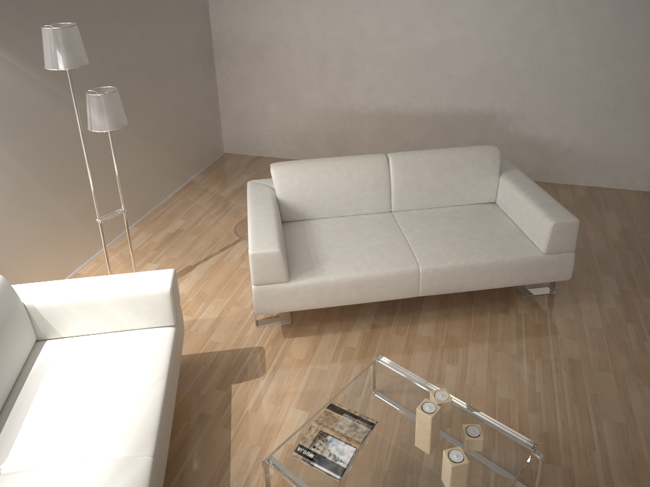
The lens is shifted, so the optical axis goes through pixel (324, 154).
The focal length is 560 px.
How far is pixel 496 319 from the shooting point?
10.2ft

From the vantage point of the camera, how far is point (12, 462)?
74.5 inches

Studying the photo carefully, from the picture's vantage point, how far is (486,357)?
2.84 m

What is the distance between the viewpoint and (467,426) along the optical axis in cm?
208

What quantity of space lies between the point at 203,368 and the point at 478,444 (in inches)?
55.9

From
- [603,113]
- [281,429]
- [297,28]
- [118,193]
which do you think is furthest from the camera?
[297,28]

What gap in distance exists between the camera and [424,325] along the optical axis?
308cm

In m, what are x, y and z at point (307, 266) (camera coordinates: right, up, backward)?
(-0.09, -0.60, -2.96)

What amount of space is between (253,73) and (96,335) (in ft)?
10.2

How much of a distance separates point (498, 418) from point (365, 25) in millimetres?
3206

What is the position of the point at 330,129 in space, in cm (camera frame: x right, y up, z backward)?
(5, 24, -516)

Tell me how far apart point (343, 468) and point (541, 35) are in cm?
353

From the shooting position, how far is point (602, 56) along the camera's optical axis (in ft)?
14.0

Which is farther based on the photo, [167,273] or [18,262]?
[18,262]

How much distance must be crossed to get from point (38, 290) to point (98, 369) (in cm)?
51

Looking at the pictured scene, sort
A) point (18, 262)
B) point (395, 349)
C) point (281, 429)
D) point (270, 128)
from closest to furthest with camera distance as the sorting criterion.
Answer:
1. point (281, 429)
2. point (395, 349)
3. point (18, 262)
4. point (270, 128)

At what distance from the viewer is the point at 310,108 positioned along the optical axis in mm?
5136

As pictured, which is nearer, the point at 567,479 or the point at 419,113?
the point at 567,479

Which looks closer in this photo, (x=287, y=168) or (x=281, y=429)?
(x=281, y=429)

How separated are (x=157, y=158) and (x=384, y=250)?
2241mm

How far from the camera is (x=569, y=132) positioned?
454 centimetres

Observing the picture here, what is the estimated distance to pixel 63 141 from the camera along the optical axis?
11.4 feet

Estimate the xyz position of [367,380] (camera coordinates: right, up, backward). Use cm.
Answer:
(18, -97, -239)
